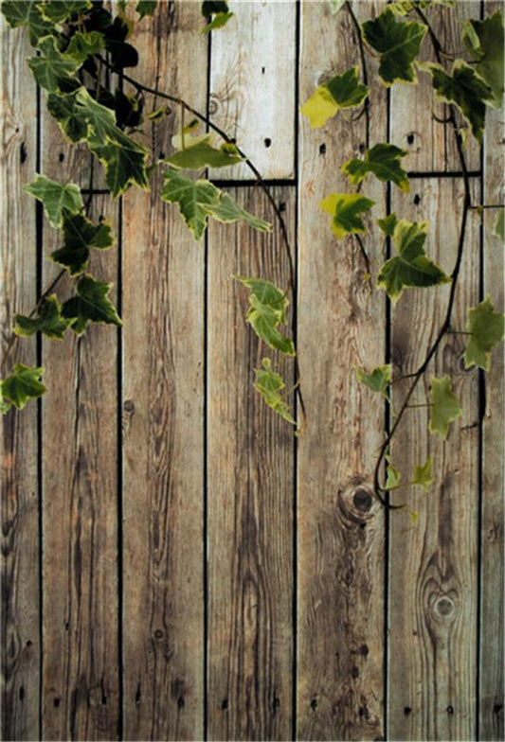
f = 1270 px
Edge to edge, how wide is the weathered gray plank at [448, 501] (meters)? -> 0.09 meters.
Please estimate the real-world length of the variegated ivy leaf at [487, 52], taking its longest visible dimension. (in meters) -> 0.09 meters.
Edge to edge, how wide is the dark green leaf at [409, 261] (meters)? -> 0.08 meters.
